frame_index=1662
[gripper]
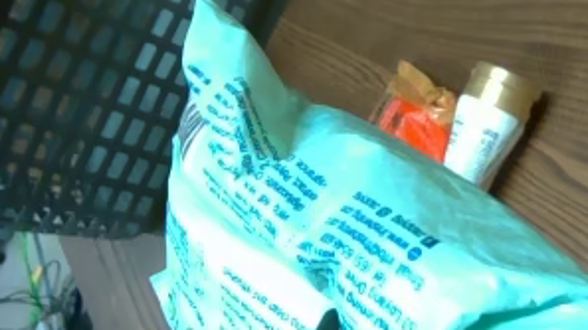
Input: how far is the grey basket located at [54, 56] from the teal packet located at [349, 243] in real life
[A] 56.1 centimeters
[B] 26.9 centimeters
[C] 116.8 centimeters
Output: A
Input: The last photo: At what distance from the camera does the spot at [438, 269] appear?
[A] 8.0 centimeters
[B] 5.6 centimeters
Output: A
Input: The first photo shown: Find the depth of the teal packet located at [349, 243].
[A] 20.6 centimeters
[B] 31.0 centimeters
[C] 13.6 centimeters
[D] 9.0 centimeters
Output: D
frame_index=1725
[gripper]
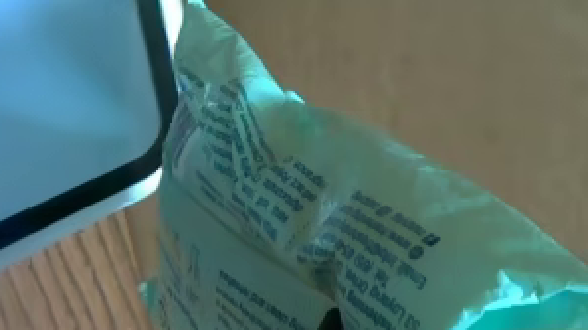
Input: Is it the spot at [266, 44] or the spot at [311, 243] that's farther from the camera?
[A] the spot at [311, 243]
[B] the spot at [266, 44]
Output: B
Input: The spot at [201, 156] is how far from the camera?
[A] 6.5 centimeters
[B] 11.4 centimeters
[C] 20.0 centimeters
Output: B
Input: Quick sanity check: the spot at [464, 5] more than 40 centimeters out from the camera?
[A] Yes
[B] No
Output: B
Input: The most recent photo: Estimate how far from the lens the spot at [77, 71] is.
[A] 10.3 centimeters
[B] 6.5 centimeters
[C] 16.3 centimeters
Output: C
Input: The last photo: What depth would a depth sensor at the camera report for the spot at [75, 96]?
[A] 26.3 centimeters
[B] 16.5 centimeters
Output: B
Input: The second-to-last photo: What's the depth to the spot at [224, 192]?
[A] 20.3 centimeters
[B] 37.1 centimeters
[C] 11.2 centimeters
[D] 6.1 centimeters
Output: C
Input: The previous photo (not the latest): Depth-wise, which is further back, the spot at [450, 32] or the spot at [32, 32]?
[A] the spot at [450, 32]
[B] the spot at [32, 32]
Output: B
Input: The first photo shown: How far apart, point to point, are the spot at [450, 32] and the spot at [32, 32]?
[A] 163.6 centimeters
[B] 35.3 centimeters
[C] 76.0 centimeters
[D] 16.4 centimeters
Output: B
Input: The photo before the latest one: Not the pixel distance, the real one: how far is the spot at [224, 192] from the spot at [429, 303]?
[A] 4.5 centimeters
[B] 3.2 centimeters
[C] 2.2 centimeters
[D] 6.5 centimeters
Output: A
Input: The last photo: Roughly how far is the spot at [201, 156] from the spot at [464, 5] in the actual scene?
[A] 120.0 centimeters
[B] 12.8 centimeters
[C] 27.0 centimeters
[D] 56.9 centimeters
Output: B
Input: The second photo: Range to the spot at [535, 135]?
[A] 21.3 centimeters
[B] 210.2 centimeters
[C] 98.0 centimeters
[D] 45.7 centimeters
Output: A
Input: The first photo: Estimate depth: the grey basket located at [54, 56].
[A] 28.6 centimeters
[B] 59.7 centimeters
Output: B
